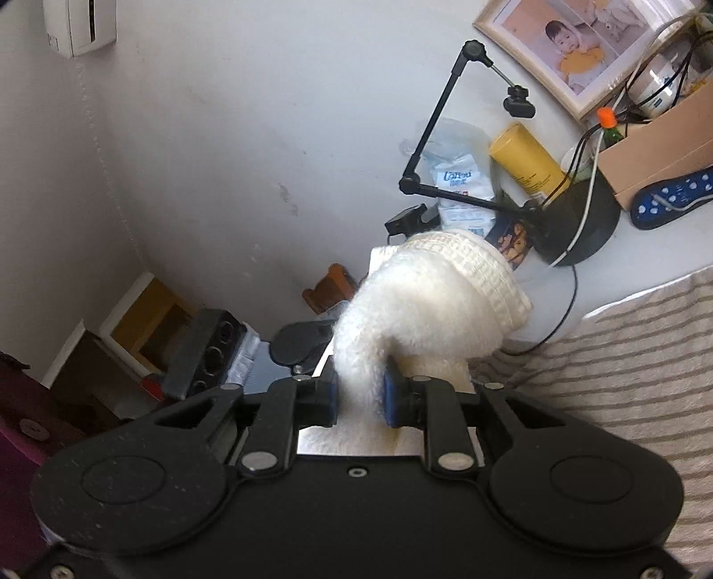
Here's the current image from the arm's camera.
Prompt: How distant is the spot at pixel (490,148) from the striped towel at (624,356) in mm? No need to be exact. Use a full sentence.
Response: The vector from the striped towel at (624,356) to the spot at pixel (490,148) has a length of 413 mm.

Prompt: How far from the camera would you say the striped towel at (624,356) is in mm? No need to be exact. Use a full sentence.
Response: The photo places the striped towel at (624,356) at a depth of 240 mm.

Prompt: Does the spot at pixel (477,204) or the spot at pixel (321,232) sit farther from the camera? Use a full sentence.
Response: Between the spot at pixel (477,204) and the spot at pixel (321,232), the one lying at greater depth is the spot at pixel (321,232).

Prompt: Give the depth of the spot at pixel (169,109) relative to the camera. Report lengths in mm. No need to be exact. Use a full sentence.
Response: Seen from the camera, the spot at pixel (169,109) lies at a depth of 888 mm.

